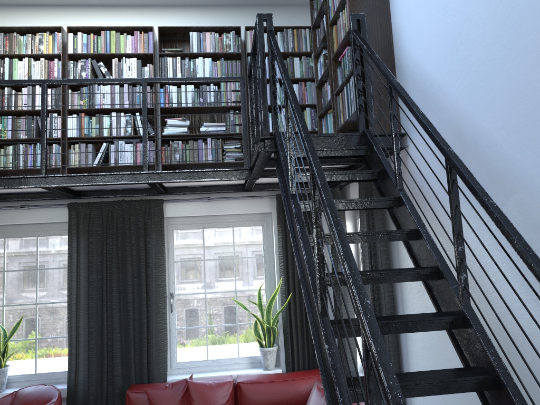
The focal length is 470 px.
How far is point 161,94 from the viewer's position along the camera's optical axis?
15.5 feet

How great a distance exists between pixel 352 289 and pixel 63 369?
437 cm

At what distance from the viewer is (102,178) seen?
3.92 m

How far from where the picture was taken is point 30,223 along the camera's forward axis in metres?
4.81

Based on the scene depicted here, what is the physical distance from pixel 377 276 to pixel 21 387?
4.20 metres

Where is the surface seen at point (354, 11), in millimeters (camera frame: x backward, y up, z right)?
(-3179, 1169, 576)

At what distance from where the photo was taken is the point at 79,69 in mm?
4679

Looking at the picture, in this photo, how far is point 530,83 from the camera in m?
1.82

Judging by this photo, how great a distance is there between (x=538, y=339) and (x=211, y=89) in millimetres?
3748

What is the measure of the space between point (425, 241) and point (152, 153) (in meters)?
3.20

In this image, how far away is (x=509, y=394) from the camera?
5.00 ft

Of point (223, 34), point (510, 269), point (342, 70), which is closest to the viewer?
point (510, 269)

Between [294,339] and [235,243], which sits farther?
[235,243]

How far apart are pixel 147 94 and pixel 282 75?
2.63m

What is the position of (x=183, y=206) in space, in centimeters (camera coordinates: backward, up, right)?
(-487, -24, -90)

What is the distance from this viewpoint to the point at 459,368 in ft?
5.64

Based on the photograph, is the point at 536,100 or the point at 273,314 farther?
the point at 273,314

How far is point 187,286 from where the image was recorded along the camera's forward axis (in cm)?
490

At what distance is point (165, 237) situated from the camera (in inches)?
194

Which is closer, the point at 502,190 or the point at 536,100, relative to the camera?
the point at 536,100

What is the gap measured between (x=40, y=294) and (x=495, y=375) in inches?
174

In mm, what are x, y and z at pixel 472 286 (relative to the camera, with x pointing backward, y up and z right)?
(-2293, -502, 995)

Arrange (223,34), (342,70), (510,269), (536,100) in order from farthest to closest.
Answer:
(223,34)
(342,70)
(510,269)
(536,100)
